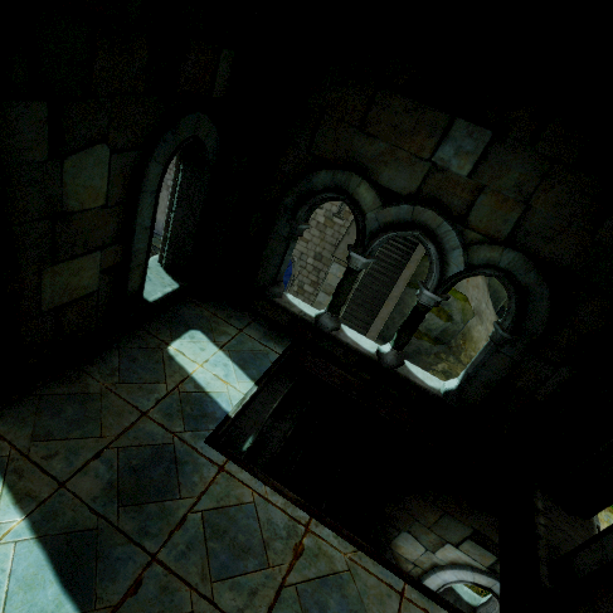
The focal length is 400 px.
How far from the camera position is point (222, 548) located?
3.21m

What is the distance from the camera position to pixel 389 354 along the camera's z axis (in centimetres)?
539

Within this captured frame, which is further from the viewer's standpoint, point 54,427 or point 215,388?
point 215,388

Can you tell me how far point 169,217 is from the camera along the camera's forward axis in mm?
5014

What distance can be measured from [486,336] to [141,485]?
2479 centimetres

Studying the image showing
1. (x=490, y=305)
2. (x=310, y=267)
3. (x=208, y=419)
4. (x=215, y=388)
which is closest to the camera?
(x=208, y=419)

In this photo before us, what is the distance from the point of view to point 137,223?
12.8 feet

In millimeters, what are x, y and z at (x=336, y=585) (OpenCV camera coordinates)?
(243, 2298, 3328)

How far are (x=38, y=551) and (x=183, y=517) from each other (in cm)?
103

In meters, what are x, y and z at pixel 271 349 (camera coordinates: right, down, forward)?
(-0.48, 0.57, 5.42)

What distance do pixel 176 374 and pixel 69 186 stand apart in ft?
7.40

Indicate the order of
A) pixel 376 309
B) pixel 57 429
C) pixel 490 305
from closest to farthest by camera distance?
pixel 57 429 → pixel 376 309 → pixel 490 305

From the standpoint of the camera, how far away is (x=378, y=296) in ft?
71.2

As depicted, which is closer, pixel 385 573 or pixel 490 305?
pixel 385 573

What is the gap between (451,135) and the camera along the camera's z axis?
13.6 ft

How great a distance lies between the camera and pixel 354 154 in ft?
15.0

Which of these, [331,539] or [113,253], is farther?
[113,253]

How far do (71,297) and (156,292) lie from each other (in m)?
1.29

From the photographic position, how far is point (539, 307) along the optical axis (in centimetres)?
447

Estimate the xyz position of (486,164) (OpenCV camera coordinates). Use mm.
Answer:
(1784, -1420, 4147)

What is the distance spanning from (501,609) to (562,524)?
1089 millimetres

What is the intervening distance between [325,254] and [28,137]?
16088 mm

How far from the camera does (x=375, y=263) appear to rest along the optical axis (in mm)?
22493
